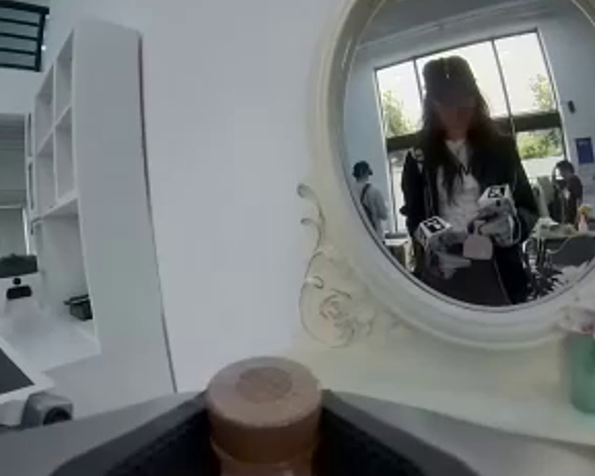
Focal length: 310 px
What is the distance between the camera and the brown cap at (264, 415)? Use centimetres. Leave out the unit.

8.4

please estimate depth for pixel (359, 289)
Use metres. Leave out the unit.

0.512

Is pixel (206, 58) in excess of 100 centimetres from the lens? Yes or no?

No

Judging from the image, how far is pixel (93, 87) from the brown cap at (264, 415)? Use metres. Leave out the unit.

1.131

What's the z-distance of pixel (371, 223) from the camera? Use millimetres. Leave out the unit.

516

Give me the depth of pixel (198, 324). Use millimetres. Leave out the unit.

880

